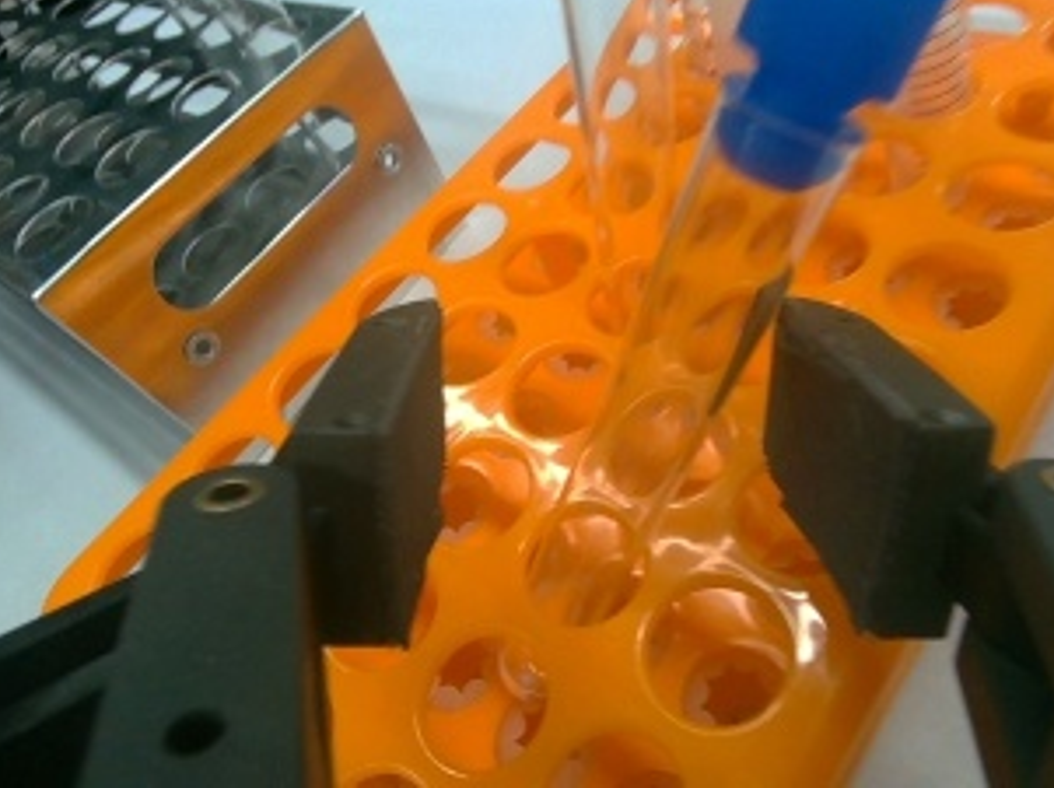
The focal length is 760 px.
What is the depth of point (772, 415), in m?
0.096
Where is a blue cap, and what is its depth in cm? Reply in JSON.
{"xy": [845, 5], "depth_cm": 6.2}
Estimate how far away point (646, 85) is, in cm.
11.2
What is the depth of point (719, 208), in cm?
7.8
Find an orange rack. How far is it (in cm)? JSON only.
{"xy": [719, 684], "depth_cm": 9.7}
